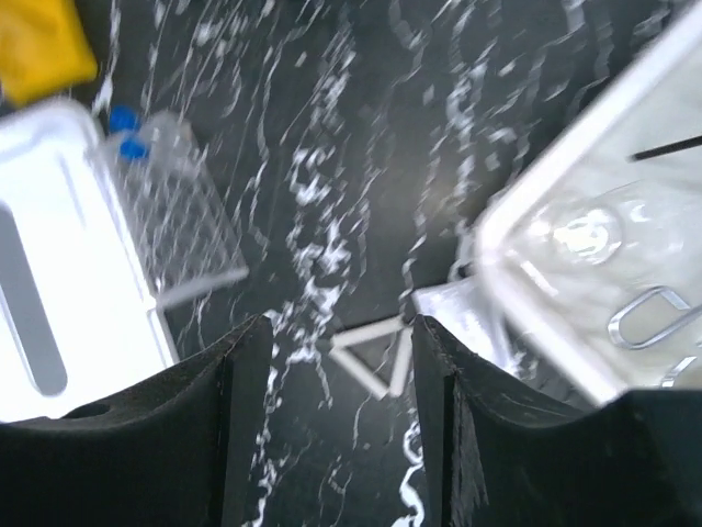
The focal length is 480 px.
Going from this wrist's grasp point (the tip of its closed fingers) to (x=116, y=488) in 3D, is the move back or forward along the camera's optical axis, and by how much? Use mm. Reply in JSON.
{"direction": "back", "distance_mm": 93}

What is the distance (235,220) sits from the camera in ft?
1.27

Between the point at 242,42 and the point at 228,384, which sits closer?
the point at 228,384

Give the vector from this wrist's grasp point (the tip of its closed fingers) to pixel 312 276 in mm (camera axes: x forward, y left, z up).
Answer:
(230, 27, 9)

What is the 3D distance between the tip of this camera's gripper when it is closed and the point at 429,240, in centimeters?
22.5

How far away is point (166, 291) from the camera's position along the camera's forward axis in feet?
1.29

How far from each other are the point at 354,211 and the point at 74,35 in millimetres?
266

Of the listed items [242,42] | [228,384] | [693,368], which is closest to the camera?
[228,384]

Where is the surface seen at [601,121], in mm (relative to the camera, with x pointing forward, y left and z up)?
(203, -109, 62)

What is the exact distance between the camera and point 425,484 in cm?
37.6

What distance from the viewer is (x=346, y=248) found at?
1.224 feet

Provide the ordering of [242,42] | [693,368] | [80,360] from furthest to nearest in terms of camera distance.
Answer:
[80,360] > [242,42] > [693,368]

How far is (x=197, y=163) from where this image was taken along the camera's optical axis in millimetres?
387

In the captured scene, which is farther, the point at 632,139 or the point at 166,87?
the point at 166,87

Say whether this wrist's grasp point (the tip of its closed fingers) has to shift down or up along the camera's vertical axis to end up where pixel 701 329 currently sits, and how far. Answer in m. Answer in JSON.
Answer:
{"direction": "down", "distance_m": 0.029}

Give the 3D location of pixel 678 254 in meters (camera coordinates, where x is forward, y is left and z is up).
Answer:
(0.332, -0.235, 0.007)

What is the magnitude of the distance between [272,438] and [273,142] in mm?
241

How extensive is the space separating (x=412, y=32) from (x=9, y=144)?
34.2 centimetres

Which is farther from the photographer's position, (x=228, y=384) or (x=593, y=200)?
(x=593, y=200)

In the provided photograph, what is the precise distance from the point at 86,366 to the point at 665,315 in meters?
0.46

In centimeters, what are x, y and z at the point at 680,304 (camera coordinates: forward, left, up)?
(33.3, -23.8, -3.0)

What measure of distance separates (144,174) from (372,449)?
292 mm

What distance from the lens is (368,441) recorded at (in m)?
0.38

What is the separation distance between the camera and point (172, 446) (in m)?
0.07

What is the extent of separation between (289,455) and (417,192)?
23.7cm

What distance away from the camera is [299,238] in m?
0.38

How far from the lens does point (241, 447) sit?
11.2 centimetres
